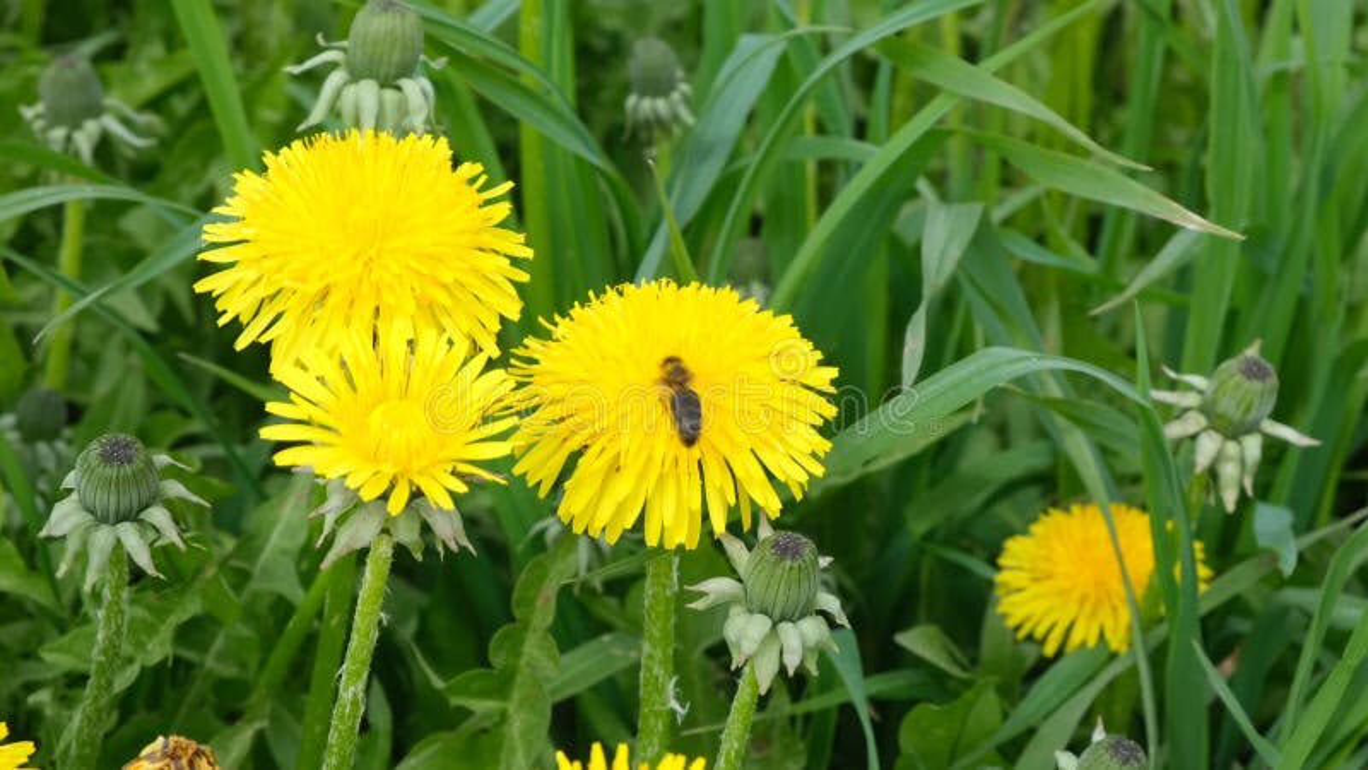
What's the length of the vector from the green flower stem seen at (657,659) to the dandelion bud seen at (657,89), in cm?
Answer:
16.5
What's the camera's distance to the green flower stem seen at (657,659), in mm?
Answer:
398
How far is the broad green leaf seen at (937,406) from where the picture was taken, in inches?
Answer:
16.1
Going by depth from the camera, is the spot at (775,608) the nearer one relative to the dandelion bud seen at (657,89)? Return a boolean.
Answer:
true
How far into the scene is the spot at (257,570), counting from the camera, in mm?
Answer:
446
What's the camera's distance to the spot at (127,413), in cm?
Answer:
51.8
